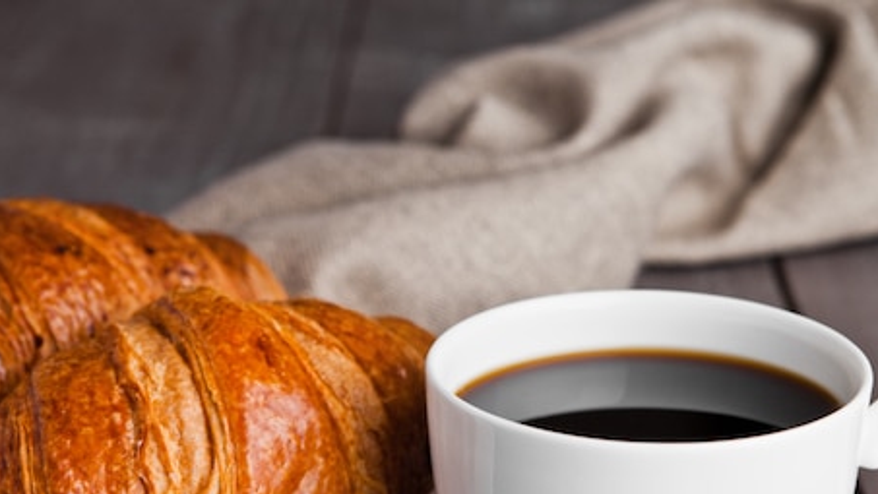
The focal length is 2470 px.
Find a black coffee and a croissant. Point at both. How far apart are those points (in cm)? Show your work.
Black coffee: pixel (650, 398), depth ≈ 50.7 cm
Croissant: pixel (171, 463), depth ≈ 49.1 cm
Difference across the image ≈ 9.8 cm
Depth difference = 50.7 − 49.1 = 1.6 cm
Distance = √(difference across the image² + depth difference²) = √(9.8² + 1.6²) = 9.9 cm
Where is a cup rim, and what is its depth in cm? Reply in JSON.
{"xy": [625, 299], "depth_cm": 52.2}
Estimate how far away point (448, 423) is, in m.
0.48
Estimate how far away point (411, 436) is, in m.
0.53
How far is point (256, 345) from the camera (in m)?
0.50
